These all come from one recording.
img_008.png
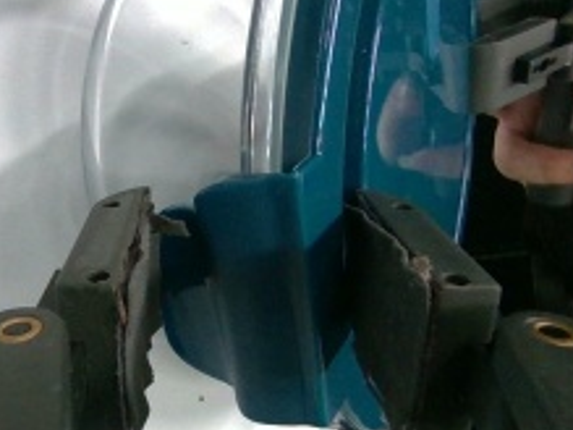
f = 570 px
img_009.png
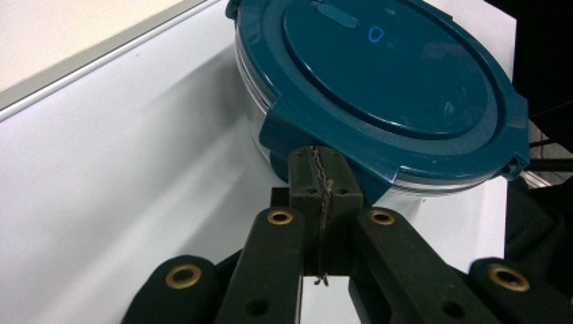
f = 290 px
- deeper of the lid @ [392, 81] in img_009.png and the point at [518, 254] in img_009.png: the point at [518, 254] in img_009.png
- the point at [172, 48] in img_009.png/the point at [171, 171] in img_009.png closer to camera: the point at [171, 171] in img_009.png
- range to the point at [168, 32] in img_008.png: 210 millimeters
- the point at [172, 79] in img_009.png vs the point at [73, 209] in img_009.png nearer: the point at [73, 209] in img_009.png
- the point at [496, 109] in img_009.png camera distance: 143 millimeters
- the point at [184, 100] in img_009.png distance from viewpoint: 179 millimeters
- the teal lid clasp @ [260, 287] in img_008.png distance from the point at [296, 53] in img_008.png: 39 millimeters
